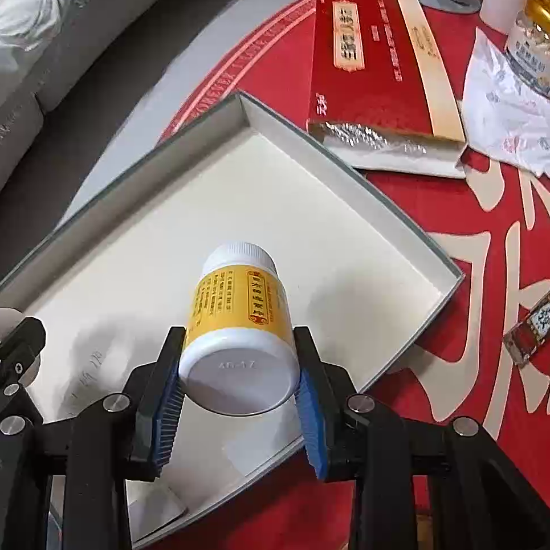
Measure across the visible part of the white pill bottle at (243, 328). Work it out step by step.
Actual size ≈ 3.1 cm
Endpoints: (185, 337), (290, 322)
Size in the image = √((290 - 185)² + (337 - 322)²) = 106 px
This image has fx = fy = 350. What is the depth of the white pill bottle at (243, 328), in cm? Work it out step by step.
Depth = focal length × actual size / size in the image = 350 × 3.1 / 106 = 10.2 cm
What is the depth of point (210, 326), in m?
0.09
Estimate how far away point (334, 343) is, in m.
0.20
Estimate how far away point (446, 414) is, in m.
0.17
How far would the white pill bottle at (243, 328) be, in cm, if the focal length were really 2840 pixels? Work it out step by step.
Depth = focal length × actual size / size in the image = 2840 × 3.1 / 106 = 83.1 cm
